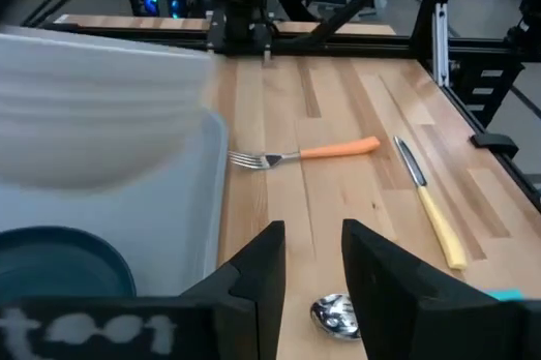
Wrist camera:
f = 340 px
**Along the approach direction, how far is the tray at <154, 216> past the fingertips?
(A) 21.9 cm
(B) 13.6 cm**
(A)

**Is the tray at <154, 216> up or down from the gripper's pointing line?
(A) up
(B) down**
(B)

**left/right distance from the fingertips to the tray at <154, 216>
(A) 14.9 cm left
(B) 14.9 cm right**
(A)

